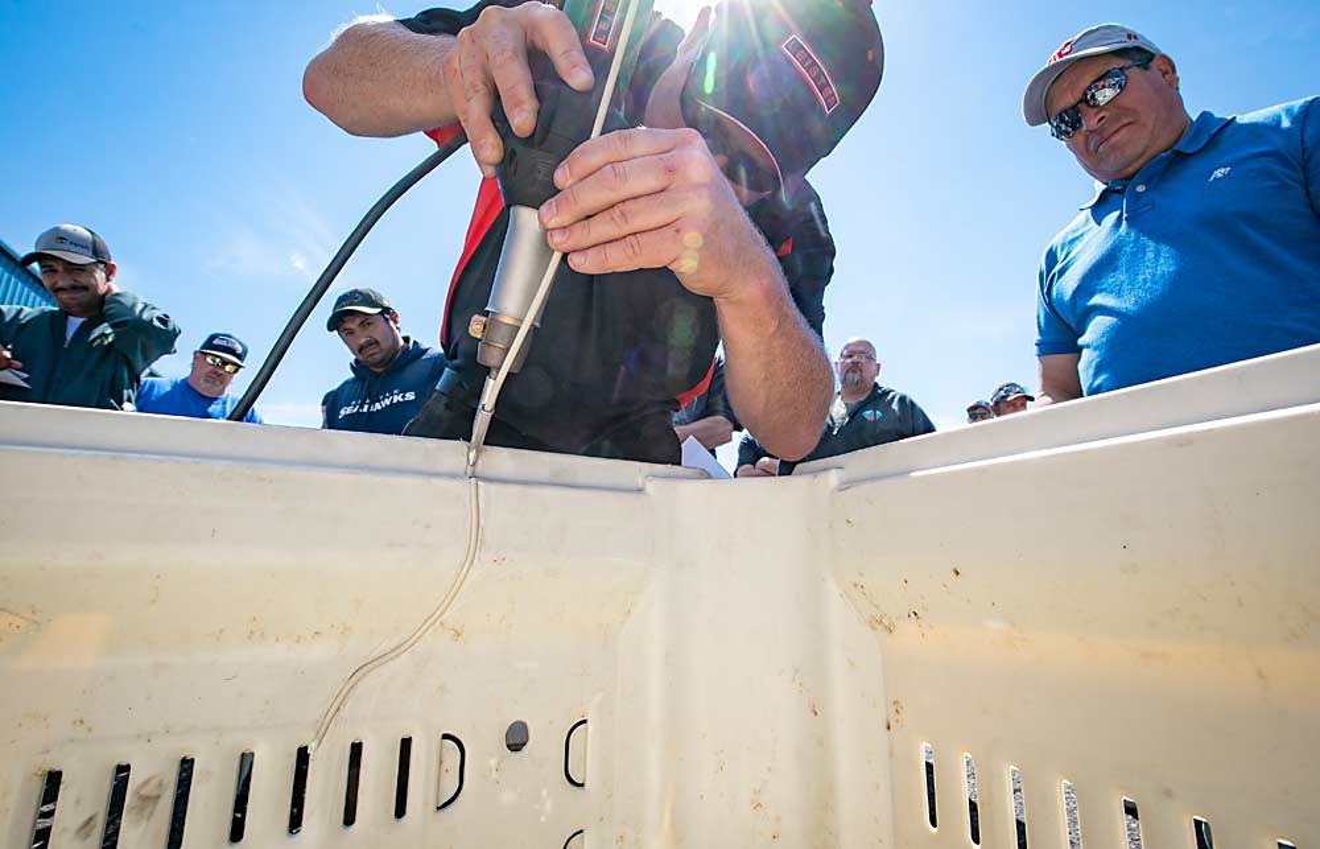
Query: Which is closer to where the photo was taken from, the white baseball cap at pixel x=1071, y=56 or the man wearing eyeglasses at pixel x=846, y=416?
A. the man wearing eyeglasses B. the white baseball cap
Result: B. the white baseball cap
Query: Is the surface at x=1197, y=648 in excess of 89 cm from the lens?
A. No B. Yes
Result: A. No
Query: Can you estimate how far the dark baseball cap at pixel x=69, y=246 is from the man wearing eyeglasses at pixel x=846, y=416?
A. 382.2 cm B. 94.1 cm C. 189.7 cm
Result: C. 189.7 cm
Query: What's the camera's distance to the dark baseball cap at pixel x=69, y=246?
A. 506.1 cm B. 164.6 cm C. 93.8 cm D. 288.6 cm
Result: B. 164.6 cm
Query: is the black power cable at pixel x=334, y=272 further away than 90 cm from cam
A. Yes B. No
Result: B. No
Query: Find the depth of the surface at x=606, y=218.
A. 168.7 cm B. 92.2 cm C. 308.8 cm D. 50.4 cm
Result: D. 50.4 cm
